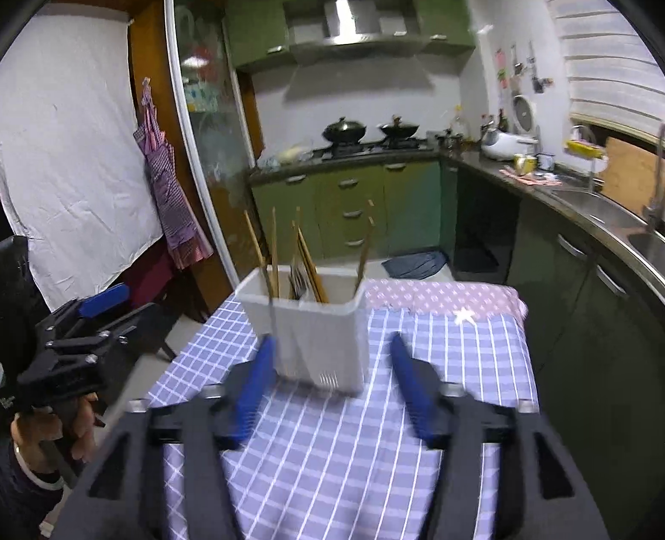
| 3D distance between the point at [360, 185] and the point at [462, 342] (centimetres) | 146 |
| viewer distance to the point at [228, 363] (centimetres) | 40 |
| range the point at [149, 271] to the point at [348, 72] (centimetres) | 200 |
